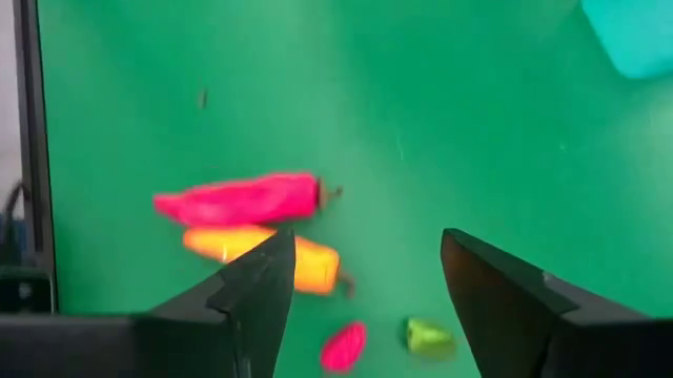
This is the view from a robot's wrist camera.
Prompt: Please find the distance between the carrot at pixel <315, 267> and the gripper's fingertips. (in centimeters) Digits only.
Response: 15.6

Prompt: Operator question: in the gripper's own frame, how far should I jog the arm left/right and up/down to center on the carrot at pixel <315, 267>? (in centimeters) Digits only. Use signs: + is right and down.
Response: (-2.5, 9.0)

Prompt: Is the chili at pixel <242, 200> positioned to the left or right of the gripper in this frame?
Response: left

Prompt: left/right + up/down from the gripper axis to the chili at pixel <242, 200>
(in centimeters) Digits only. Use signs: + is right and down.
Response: (-8.4, 4.6)

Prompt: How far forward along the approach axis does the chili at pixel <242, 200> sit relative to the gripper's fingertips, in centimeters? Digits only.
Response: 15.1

